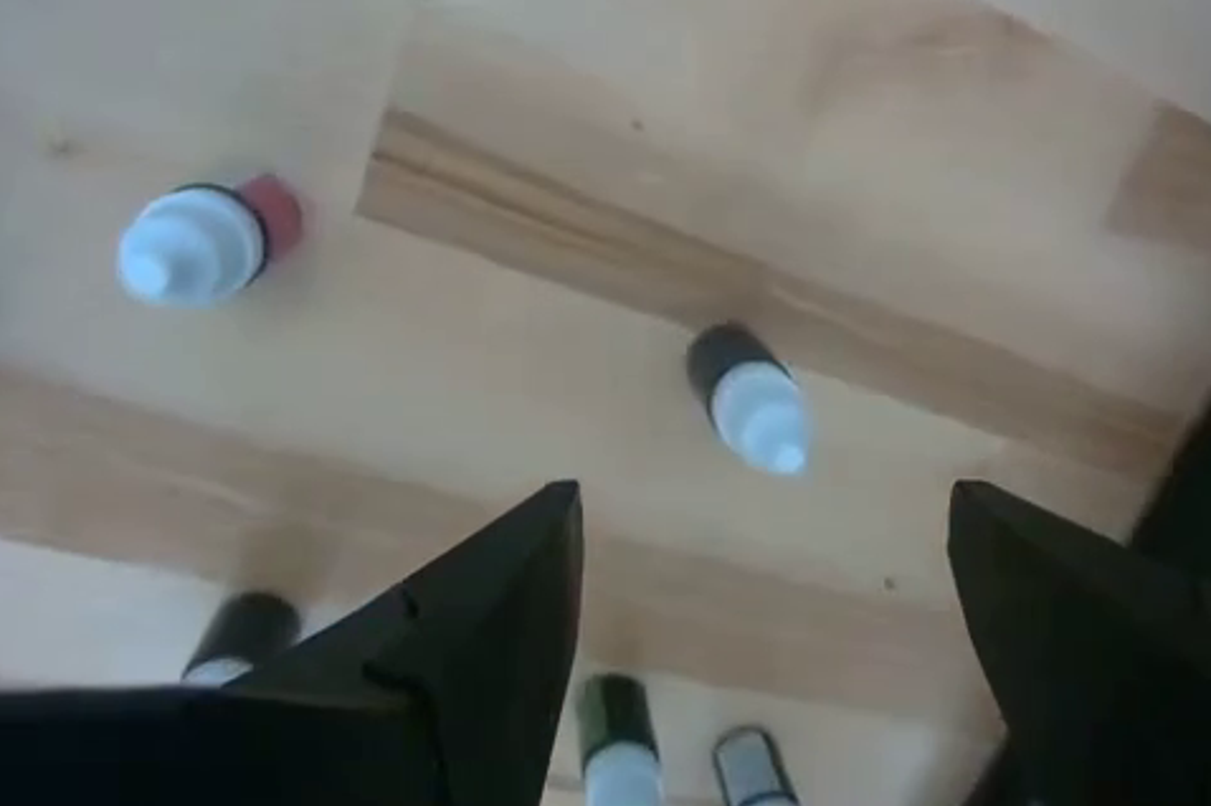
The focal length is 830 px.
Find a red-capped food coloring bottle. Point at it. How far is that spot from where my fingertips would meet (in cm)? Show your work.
Where the fingertips would meet: at (769, 509), depth ≈ 10.9 cm
Red-capped food coloring bottle: at (211, 234), depth ≈ 12.5 cm
Ahead = object depth - fingertip depth = 12.5 - 10.9 = 1.6 cm
Right of the fingertips ≈ -8.4 cm
Down from the fingertips ≈ -3.9 cm
Distance = √(ahead² + right² + down²) = √(1.6² + (-8.4)² + (-3.9)²) = 9.4 cm
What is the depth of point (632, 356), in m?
0.188
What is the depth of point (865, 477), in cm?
21.4
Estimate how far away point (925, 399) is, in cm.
20.8
